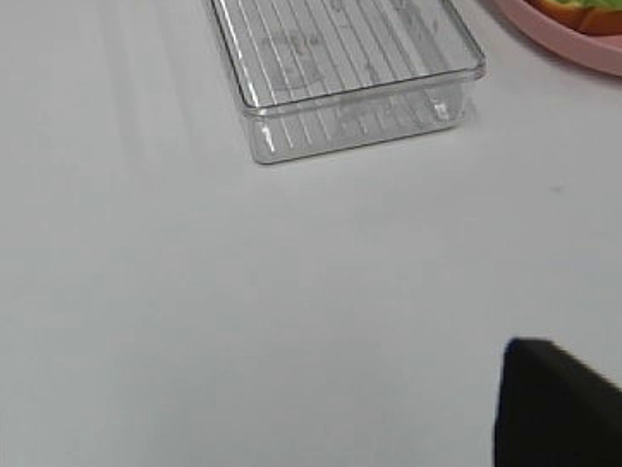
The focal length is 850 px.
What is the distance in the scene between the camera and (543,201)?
1.514 feet

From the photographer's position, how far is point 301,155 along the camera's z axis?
47.3 cm

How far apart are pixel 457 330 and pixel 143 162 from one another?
0.630 feet

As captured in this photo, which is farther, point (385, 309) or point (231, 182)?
point (231, 182)

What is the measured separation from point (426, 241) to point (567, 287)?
7.0 cm

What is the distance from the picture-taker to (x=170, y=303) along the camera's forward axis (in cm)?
41.4

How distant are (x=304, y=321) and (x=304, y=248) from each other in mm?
44

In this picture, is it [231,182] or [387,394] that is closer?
[387,394]

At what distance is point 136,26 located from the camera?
0.536 meters

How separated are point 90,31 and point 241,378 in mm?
266

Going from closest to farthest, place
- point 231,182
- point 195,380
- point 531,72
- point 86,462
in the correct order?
1. point 86,462
2. point 195,380
3. point 231,182
4. point 531,72

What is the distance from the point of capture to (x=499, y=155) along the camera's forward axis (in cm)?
48.0

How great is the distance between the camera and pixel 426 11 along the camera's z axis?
502 millimetres

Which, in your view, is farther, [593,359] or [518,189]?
[518,189]

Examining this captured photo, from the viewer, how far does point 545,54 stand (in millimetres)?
531

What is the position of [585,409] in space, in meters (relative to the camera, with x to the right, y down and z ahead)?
(0.030, 0.020, 0.100)

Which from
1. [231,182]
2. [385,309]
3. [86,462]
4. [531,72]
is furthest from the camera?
[531,72]

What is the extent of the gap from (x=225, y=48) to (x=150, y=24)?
0.096 meters

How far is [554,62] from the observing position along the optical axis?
1.725 feet

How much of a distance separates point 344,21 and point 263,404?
27.0cm

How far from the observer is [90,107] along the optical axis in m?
0.492

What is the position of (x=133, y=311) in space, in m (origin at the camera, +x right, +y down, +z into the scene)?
(-0.086, 0.038, 0.410)

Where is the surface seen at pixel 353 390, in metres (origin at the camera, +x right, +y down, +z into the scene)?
(0.019, 0.070, 0.390)
